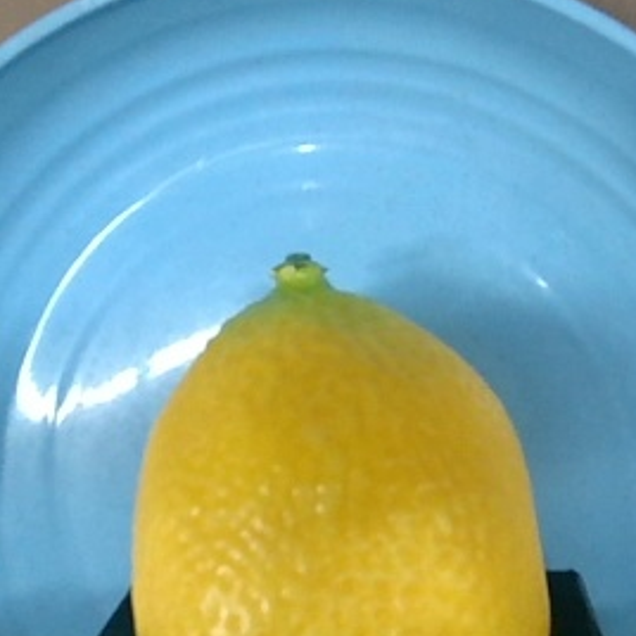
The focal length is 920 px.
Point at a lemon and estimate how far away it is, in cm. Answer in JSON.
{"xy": [338, 589], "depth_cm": 11.0}
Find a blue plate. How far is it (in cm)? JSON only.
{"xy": [497, 162], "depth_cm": 15.7}
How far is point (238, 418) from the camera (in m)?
0.12
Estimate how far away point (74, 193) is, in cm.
16.7
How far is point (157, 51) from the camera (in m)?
0.16
